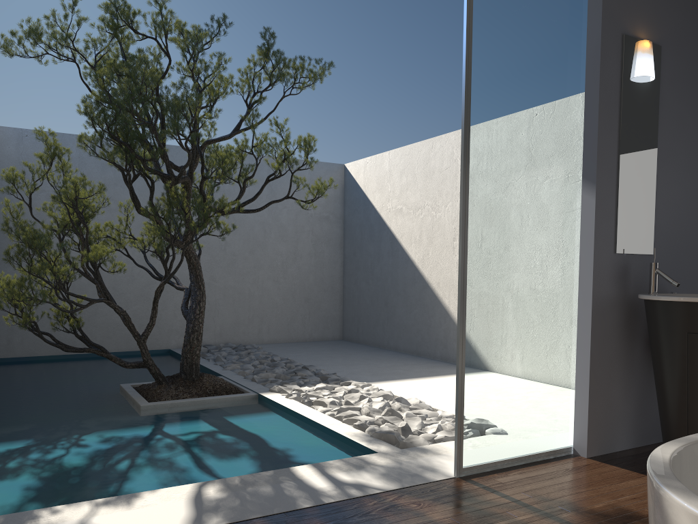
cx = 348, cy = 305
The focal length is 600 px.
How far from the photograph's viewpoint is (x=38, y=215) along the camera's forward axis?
7366 millimetres

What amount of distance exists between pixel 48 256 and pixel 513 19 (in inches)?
131

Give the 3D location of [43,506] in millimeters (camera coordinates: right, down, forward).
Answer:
(-1465, 961, 2889)

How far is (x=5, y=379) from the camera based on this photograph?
6.17m

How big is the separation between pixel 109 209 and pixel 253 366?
2931 mm

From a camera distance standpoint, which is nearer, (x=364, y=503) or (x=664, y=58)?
(x=364, y=503)

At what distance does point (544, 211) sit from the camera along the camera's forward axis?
344 centimetres

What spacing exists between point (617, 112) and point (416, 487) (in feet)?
7.99

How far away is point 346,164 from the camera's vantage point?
30.7 ft

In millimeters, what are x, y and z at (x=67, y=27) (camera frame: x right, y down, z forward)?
(-2046, -2022, 4387)

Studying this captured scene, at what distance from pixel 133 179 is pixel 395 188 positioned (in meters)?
4.30

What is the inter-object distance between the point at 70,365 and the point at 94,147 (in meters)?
3.66

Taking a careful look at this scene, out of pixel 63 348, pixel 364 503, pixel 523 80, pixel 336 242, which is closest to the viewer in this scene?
pixel 364 503

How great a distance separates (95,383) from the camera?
5.97 metres

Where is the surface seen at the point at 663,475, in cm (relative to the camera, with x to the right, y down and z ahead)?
(59, 32, 113)

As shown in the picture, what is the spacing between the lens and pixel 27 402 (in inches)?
202

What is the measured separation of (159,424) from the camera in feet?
14.6

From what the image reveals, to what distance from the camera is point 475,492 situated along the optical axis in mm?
2991

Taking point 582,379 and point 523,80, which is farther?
point 582,379

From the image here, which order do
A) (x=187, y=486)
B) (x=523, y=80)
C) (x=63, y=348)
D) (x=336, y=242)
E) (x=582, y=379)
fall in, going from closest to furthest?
1. (x=187, y=486)
2. (x=523, y=80)
3. (x=582, y=379)
4. (x=63, y=348)
5. (x=336, y=242)

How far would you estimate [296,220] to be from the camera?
9072mm

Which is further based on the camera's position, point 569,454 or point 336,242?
point 336,242

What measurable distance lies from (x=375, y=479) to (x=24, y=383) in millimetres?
4323
